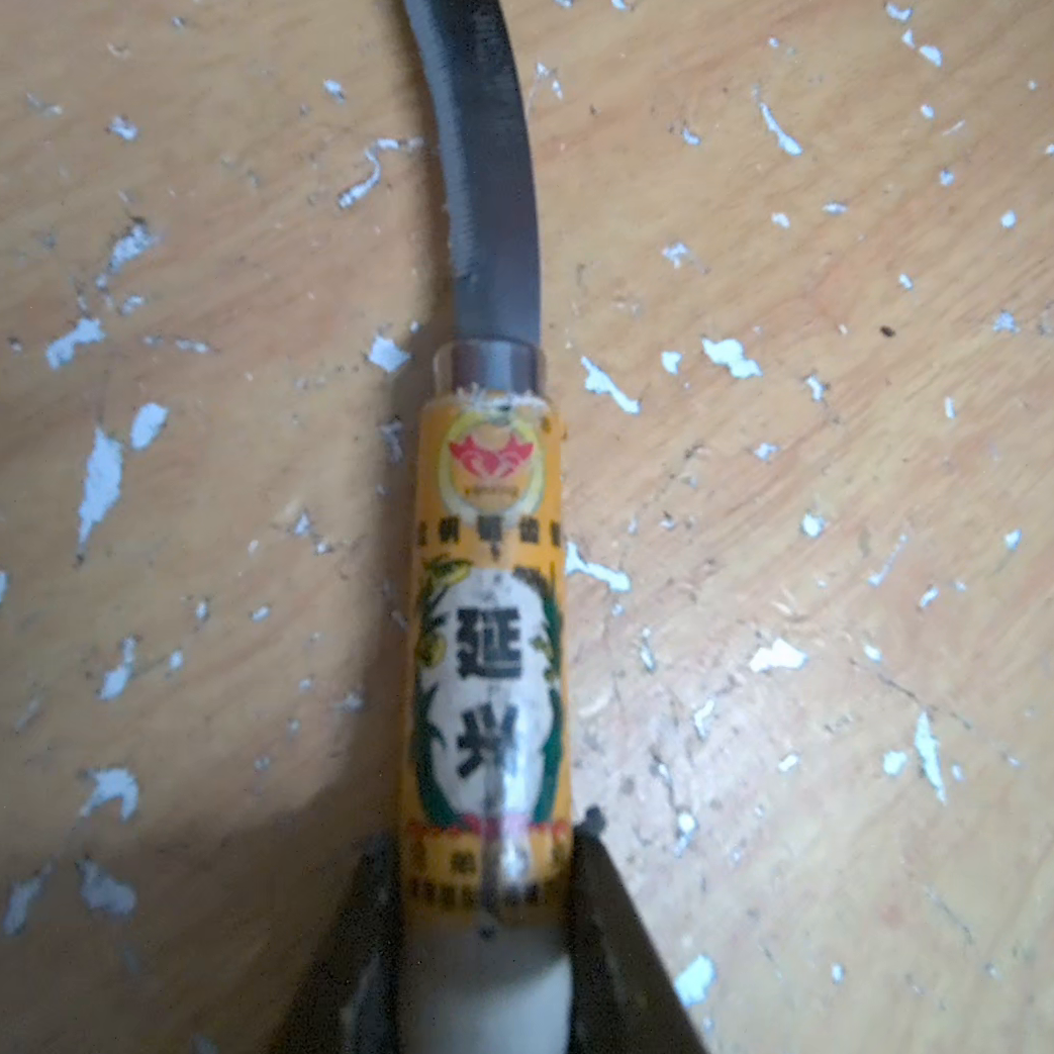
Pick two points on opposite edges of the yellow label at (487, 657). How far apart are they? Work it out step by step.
Real size ≈ 1.9 cm
Edges: (409, 660), (562, 656)
Apparent size = √((562 − 409)² + (660 − 656)²) = 153 px
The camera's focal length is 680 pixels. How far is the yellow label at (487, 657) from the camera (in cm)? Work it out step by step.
Depth = focal length × real size ÷ apparent size = 680 × 1.9 ÷ 153 = 8.4 cm
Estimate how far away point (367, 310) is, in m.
0.109
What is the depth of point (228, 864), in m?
0.094
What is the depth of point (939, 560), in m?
0.126
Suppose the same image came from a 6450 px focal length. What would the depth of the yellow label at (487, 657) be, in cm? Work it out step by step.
Depth = focal length × real size ÷ apparent size = 6450 × 1.9 ÷ 153 = 80.1 cm
